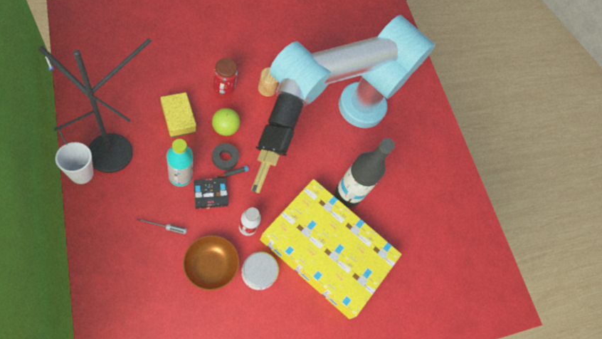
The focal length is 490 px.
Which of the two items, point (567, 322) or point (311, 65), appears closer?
point (311, 65)

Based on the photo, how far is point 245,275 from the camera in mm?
1137

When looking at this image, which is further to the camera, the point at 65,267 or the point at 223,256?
the point at 65,267

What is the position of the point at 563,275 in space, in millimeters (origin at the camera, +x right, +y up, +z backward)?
(1292, -519, -2377)

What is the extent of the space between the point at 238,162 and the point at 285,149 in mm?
197

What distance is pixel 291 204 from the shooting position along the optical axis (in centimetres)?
120.7

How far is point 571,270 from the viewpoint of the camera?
7.857ft

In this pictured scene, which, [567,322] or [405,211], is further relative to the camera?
[567,322]

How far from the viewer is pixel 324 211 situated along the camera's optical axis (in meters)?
1.217

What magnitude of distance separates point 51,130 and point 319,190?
0.825m

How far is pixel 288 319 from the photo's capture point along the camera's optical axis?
45.23 inches

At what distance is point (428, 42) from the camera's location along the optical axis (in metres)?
1.194

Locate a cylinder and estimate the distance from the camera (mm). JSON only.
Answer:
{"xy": [267, 83], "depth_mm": 1333}

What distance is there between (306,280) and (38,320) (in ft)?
1.912

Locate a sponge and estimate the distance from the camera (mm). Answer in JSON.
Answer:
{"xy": [178, 115], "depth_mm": 1264}

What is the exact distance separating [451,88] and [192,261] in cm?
203.1

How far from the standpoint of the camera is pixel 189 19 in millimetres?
1444

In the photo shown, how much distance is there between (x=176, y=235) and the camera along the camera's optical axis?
1.176 metres

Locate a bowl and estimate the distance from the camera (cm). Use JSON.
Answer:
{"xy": [210, 263], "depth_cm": 116.2}

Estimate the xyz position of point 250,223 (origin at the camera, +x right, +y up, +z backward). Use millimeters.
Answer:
(-118, -128, -1143)

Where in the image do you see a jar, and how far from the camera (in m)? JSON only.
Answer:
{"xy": [225, 76], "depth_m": 1.277}
